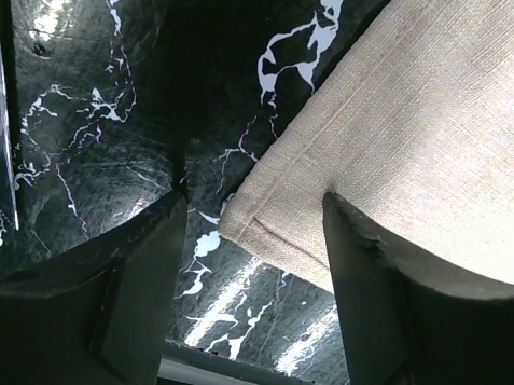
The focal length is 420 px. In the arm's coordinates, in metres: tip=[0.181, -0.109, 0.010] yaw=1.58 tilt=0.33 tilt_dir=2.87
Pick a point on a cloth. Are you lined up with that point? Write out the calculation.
Cloth: pixel (454, 124)
Going straight down, the gripper lands at: (252, 204)
Offset right in the image ~ 0.069 m
Offset up in the image ~ 0.028 m
Image right, in the arm's axes = (cos(yaw), sin(yaw)) = (cos(1.58), sin(1.58)) = (-0.009, 1.000)
Image up, in the arm's axes = (-sin(yaw), cos(yaw)) = (-1.000, -0.009)
Move = offset right * image right + offset up * image up = 0.069 * (-0.009, 1.000) + 0.028 * (-1.000, -0.009) = (-0.029, 0.069) m
Target = tip + move = (0.181, -0.109) + (-0.029, 0.069) = (0.152, -0.040) m
Length of the move = sqrt((-0.029)**2 + 0.069**2) = 0.075 m
Lined up (within 0.02 m)? 0.075 >= 0.02, so no
